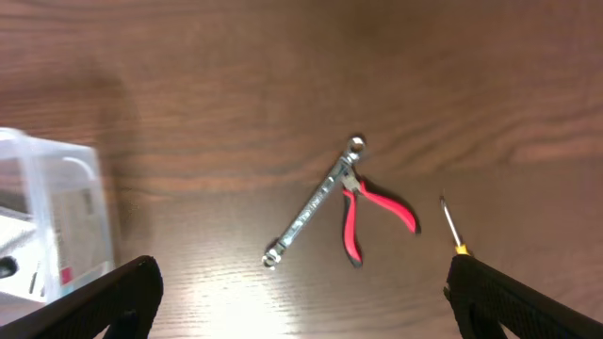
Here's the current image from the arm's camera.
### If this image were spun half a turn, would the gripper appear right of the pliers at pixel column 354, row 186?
Yes.

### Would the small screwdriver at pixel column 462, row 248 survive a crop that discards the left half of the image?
Yes.

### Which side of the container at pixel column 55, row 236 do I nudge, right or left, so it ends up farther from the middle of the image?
Right.

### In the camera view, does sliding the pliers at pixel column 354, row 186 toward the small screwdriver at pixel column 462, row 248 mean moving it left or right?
Right.

